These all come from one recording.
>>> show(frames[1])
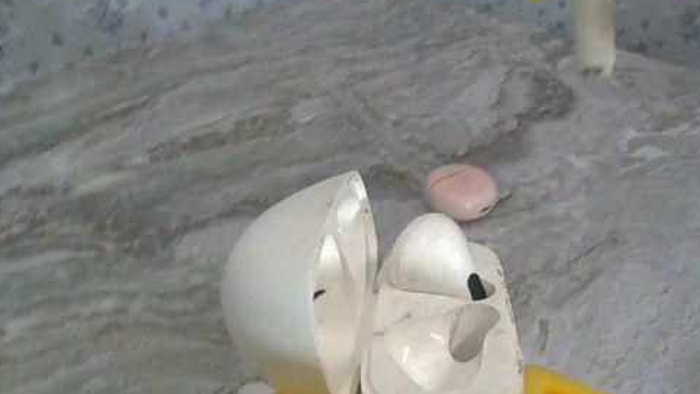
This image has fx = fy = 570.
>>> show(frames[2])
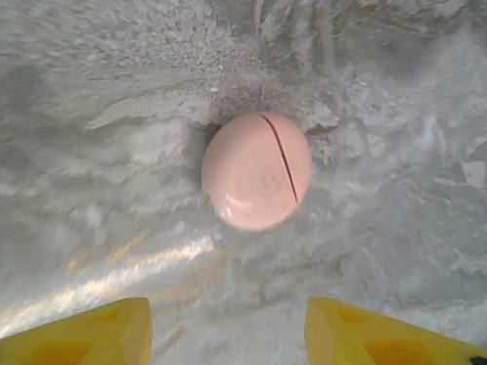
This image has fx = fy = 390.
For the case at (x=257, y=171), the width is 48 millimeters.
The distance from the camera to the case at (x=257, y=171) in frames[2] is 149 millimeters.
